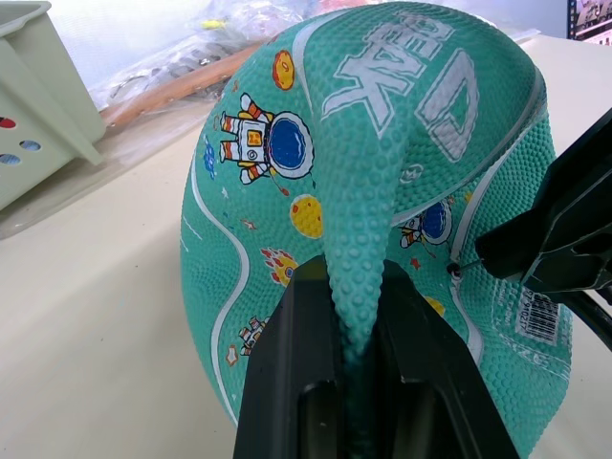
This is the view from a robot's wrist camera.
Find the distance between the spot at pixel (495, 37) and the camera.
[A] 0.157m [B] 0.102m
[B] 0.102m

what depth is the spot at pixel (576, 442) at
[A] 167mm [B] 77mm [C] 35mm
[A] 167mm

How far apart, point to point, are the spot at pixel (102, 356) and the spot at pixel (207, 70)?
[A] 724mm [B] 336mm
[B] 336mm

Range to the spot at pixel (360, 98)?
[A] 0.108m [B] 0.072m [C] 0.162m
[B] 0.072m

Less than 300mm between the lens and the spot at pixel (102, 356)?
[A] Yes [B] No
[A] Yes

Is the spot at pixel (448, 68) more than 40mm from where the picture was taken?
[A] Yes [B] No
[A] Yes

